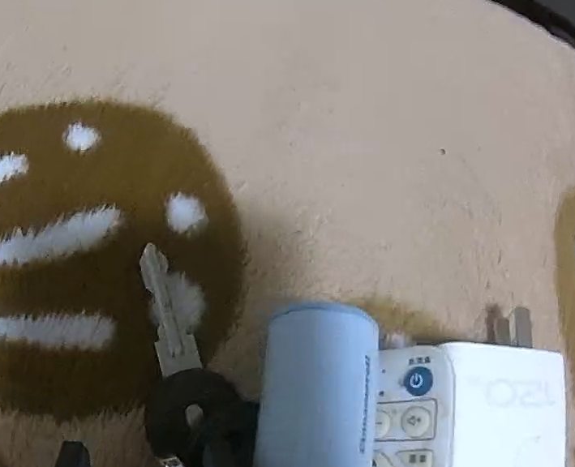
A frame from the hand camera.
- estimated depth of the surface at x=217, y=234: 15.4 centimetres
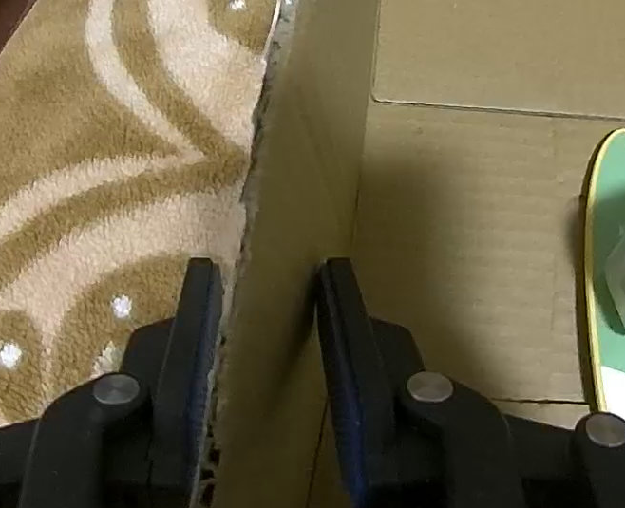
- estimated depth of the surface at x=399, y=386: 8.4 centimetres
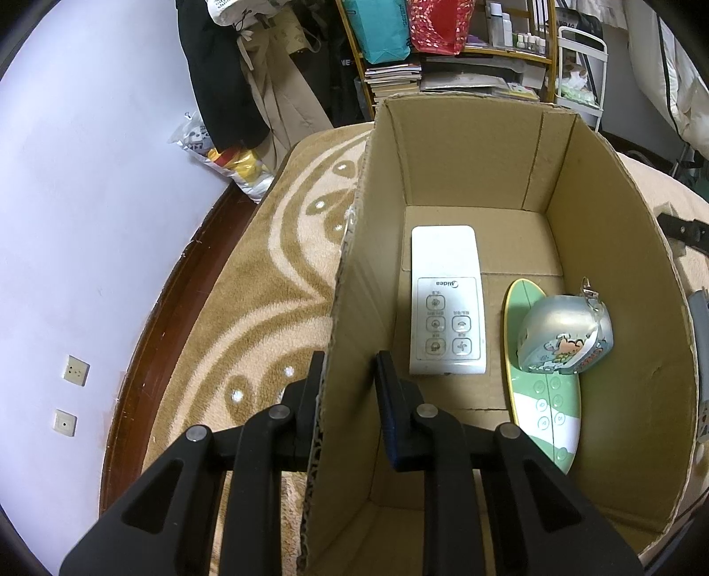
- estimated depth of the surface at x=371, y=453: 12.6 centimetres
